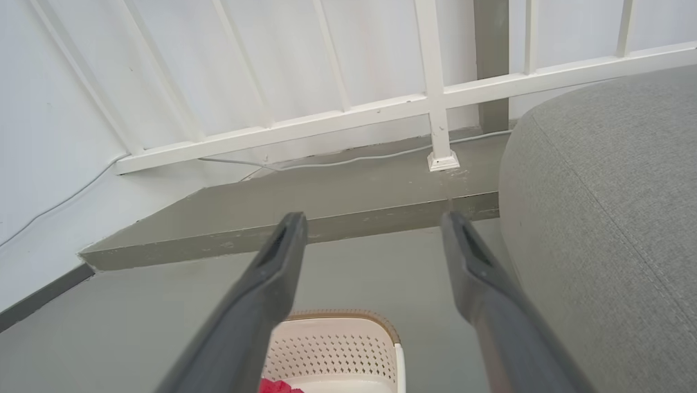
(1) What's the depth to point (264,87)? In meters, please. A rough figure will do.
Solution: ~1.02 m
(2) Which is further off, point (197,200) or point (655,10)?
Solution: point (197,200)
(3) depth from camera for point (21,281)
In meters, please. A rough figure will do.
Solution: ~0.90 m
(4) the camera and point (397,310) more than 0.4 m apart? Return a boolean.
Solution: true
